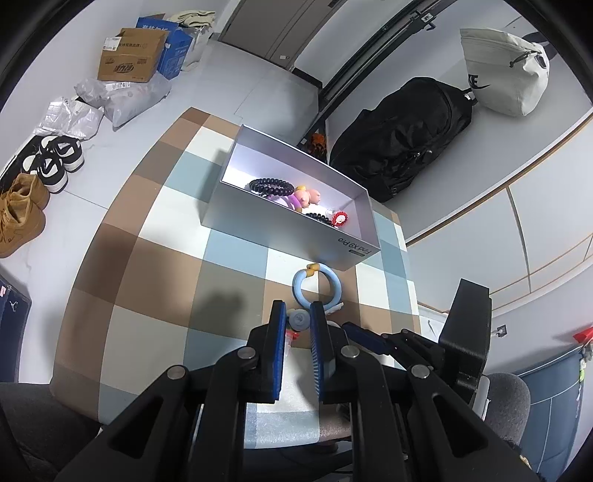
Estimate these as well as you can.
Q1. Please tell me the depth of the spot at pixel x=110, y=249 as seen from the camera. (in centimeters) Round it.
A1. 14 centimeters

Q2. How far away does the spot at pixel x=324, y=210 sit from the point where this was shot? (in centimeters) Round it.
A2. 31 centimeters

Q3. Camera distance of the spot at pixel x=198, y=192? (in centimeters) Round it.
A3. 21 centimeters

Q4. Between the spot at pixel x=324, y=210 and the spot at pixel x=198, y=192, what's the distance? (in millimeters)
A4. 170 millimeters

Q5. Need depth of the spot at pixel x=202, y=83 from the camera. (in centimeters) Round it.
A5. 97 centimeters

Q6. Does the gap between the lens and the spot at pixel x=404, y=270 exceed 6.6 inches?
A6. Yes

